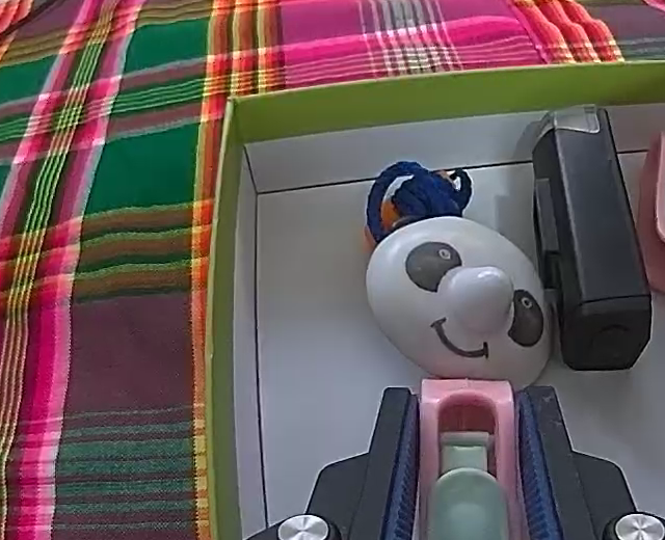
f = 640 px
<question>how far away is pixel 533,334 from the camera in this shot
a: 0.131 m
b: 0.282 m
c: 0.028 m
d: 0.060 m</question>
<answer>a</answer>
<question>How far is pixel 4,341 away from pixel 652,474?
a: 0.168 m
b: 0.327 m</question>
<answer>a</answer>
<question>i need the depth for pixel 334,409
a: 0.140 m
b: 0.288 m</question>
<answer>a</answer>
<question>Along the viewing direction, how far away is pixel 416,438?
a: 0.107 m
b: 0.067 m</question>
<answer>a</answer>
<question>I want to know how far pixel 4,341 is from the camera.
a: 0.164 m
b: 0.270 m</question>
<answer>a</answer>
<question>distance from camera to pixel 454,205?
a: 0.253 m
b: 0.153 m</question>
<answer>b</answer>
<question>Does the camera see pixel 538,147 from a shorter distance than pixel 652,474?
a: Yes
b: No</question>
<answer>b</answer>
